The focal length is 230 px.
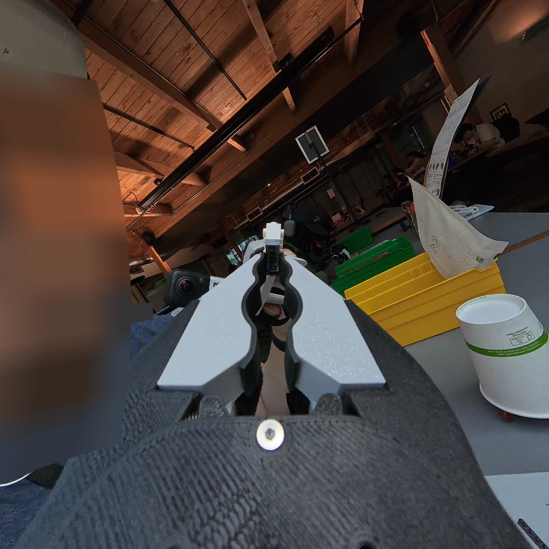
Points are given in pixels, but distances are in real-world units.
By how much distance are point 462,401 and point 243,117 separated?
4.19 metres

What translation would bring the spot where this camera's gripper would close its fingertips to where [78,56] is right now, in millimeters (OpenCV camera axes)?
(-1133, -1247, 1178)

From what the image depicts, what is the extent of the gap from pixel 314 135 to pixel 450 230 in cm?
235.2

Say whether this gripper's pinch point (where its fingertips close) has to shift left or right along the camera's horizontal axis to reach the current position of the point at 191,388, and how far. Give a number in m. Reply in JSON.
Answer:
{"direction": "left", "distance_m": 0.021}

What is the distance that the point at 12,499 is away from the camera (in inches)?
9.33

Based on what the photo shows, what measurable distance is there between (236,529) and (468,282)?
509 millimetres

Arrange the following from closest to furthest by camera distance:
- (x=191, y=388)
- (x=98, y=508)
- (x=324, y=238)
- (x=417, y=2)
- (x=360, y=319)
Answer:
(x=98, y=508) < (x=191, y=388) < (x=360, y=319) < (x=324, y=238) < (x=417, y=2)

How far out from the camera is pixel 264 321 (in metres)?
0.23

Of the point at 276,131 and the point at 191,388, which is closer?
the point at 191,388

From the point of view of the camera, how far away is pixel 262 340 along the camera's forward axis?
0.41 m

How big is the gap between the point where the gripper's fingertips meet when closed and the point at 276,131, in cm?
549.9

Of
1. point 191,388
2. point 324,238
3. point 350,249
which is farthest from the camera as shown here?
point 350,249

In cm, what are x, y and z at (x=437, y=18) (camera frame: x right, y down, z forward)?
(267.1, -419.5, 377.8)

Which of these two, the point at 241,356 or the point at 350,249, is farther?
the point at 350,249

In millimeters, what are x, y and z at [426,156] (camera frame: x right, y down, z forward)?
(2533, -1957, 3831)

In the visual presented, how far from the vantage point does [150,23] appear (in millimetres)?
2157

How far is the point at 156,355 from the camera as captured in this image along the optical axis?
2.85 inches

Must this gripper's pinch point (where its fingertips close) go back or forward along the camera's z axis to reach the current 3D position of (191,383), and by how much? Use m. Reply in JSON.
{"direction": "back", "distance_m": 0.089}

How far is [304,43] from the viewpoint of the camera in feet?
11.26

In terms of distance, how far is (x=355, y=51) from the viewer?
12.452 ft

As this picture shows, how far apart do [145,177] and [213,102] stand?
1.85 m

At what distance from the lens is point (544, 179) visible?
2782 millimetres

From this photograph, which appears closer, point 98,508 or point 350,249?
point 98,508

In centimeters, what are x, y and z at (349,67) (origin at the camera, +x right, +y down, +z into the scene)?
(137.0, -376.2, 418.8)

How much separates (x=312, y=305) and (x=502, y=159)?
15.289ft

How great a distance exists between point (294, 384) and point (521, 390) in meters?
0.32

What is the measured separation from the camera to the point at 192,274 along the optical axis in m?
0.28
